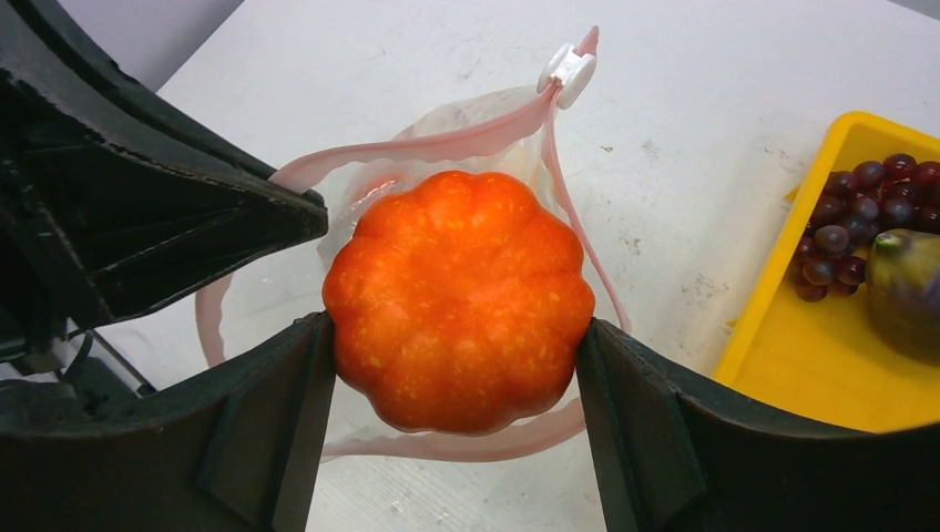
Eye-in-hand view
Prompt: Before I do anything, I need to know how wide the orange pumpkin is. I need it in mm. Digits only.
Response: 68

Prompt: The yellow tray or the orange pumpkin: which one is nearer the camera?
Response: orange pumpkin

